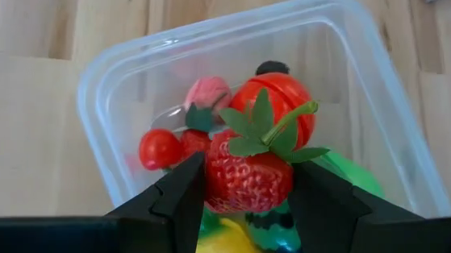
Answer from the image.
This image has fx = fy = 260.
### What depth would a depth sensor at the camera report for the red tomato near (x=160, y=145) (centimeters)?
15.4

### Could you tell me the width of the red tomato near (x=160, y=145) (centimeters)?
2.5

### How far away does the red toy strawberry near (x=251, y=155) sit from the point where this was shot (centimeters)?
8.9

